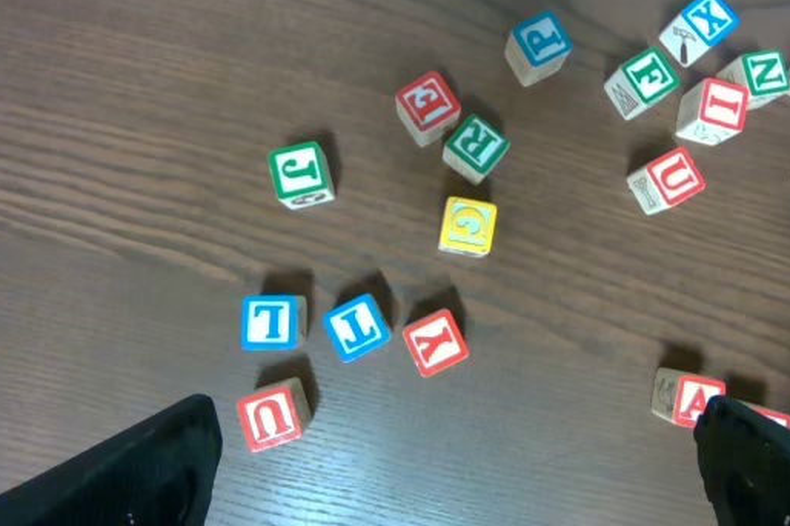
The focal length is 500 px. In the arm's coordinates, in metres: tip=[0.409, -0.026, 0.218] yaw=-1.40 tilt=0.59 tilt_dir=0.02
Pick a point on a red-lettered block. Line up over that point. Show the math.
Red-lettered block: at (435, 340)
Going straight down, the gripper lands at: (417, 349)
Error right in the picture ≈ 0.010 m
Error up in the picture ≈ 0.005 m
Picture right, in the arm's axes = (cos(yaw), sin(yaw)) = (cos(-1.40), sin(-1.40)) = (0.170, -0.985)
Picture up, in the arm's axes = (-sin(yaw), cos(yaw)) = (0.985, 0.170)
Move = error right × picture right + error up × picture up = 0.010 × (0.170, -0.985) + 0.005 × (0.985, 0.170) = (0.007, -0.009) m
Goal = tip + move = (0.409, -0.026) + (0.007, -0.009) = (0.416, -0.035) m
Distance to move = √(0.007² + (-0.009)²) = 0.011 m
Lined up to begin with (within 0.02 m)? 0.011 < 0.02, so yes
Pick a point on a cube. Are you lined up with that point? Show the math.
Cube: at (643, 80)
Going straight down, the gripper lands at: (417, 349)
Error right in the picture ≈ 0.136 m
Error up in the picture ≈ 0.167 m
Picture right, in the arm's axes = (cos(yaw), sin(yaw)) = (cos(-1.40), sin(-1.40)) = (0.170, -0.985)
Picture up, in the arm's axes = (-sin(yaw), cos(yaw)) = (0.985, 0.170)
Move = error right × picture right + error up × picture up = 0.136 × (0.170, -0.985) + 0.167 × (0.985, 0.170) = (0.188, -0.106) m
Goal = tip + move = (0.409, -0.026) + (0.188, -0.106) = (0.597, -0.132) m
Distance to move = √(0.188² + (-0.106)²) = 0.216 m
Lined up (within 0.02 m)? 0.216 ≥ 0.02, so no
